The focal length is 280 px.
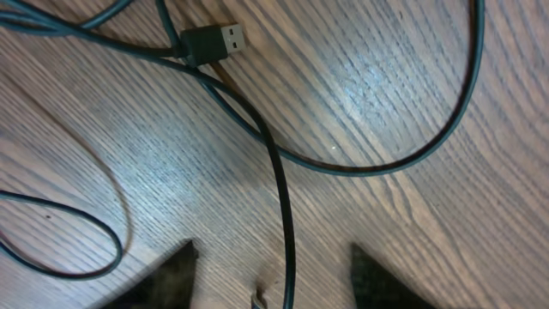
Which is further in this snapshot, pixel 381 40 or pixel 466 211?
pixel 466 211

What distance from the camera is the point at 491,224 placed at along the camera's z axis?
18.1cm

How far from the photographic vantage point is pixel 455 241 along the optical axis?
18.6cm

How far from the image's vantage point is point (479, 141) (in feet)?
0.523

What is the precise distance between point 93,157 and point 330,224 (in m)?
0.151

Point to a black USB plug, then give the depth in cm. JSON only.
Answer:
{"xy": [214, 39], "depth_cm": 12.5}

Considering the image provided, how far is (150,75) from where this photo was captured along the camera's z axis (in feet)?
0.480

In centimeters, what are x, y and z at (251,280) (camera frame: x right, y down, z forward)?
(-1.7, 9.0, 20.0)

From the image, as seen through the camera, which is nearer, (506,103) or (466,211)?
(506,103)

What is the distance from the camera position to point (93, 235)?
18.6 centimetres

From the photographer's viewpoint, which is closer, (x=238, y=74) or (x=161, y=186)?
(x=238, y=74)

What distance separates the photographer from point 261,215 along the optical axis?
179mm

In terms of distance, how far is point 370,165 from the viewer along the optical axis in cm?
16.5

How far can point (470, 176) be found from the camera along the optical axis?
16.8cm

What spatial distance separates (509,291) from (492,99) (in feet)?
0.494

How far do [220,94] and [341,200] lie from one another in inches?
3.81

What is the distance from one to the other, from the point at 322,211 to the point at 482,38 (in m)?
0.125

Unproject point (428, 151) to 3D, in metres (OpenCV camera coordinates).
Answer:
(0.088, -0.002, 0.159)
